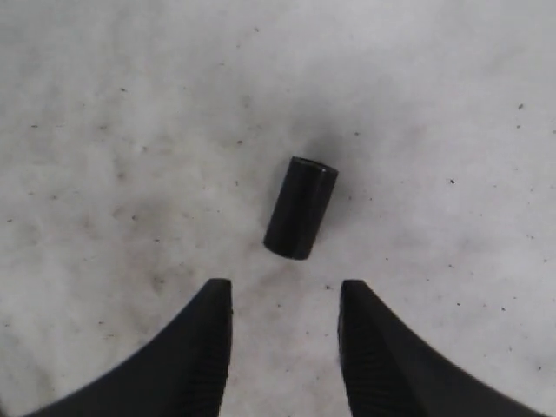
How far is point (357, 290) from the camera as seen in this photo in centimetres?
10.8

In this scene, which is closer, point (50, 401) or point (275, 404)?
point (275, 404)

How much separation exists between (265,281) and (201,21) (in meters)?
0.101

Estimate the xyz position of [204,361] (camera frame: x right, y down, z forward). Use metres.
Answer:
(-0.015, 0.036, 0.090)

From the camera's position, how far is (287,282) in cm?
16.0

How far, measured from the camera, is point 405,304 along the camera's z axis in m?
0.151

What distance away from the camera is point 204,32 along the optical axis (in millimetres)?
163

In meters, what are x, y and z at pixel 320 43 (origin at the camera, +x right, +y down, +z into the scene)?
(0.015, -0.052, 0.153)

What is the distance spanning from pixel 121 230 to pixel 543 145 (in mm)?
156

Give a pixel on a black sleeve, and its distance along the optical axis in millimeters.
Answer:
(301, 208), 143 millimeters

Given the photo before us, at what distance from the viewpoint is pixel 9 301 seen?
0.189m

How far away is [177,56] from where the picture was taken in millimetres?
166

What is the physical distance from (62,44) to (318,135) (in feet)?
0.367

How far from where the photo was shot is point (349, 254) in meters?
0.154

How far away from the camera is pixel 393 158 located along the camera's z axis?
14.9cm

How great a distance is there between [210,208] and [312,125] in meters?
0.050

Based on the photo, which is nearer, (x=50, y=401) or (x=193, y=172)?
(x=193, y=172)

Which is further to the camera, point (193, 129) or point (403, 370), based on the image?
point (193, 129)
